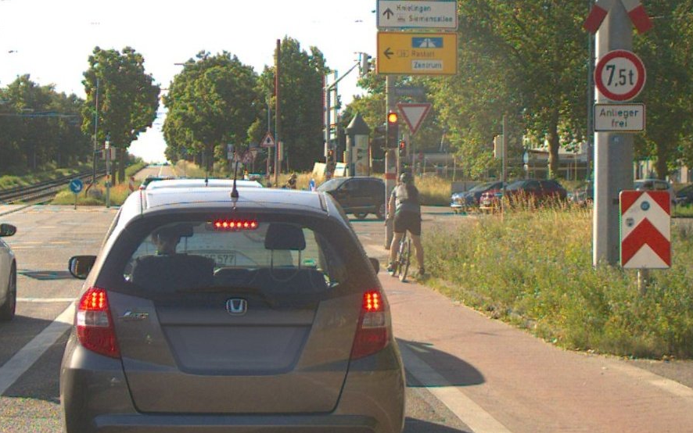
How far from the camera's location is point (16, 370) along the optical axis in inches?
403

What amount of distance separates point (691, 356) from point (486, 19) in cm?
6600

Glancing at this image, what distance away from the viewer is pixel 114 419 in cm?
568

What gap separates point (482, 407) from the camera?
9130mm

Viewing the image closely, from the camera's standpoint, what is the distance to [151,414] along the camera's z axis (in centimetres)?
571

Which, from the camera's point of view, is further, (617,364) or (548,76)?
(548,76)

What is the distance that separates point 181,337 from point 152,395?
0.94 ft

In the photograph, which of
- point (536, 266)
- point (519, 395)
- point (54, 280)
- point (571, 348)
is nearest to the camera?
point (519, 395)

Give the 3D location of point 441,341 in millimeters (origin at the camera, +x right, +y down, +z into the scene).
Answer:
(960, 1210, 13029)

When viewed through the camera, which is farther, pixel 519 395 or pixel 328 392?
pixel 519 395

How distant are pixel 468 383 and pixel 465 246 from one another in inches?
374

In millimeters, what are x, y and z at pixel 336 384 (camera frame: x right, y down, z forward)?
(-45, 726, 5781)

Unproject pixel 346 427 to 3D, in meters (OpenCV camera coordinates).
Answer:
(0.00, 0.92, 5.79)

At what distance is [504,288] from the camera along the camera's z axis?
15920 millimetres

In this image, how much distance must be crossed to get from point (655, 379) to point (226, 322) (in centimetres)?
588

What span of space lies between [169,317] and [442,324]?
9117mm

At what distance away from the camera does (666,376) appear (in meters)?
10.9

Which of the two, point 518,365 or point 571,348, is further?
point 571,348

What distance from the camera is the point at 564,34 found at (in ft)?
248

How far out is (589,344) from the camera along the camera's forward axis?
1283 cm

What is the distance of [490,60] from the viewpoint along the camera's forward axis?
80.7m

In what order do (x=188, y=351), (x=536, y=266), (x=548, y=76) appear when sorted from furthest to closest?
(x=548, y=76) > (x=536, y=266) > (x=188, y=351)

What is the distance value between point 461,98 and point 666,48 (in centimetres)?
1226
